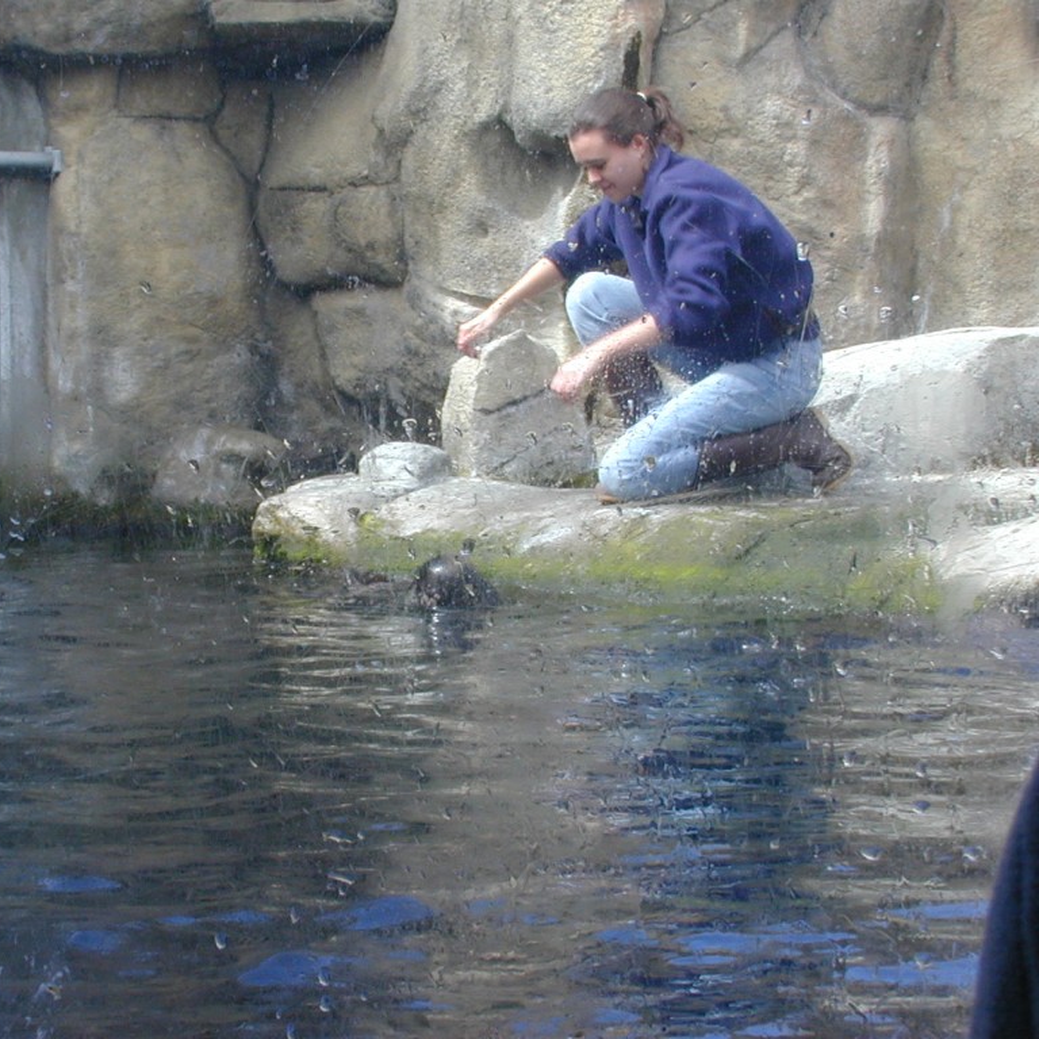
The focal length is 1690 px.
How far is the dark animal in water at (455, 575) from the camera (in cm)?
523.0
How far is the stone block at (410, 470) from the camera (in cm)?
675.8
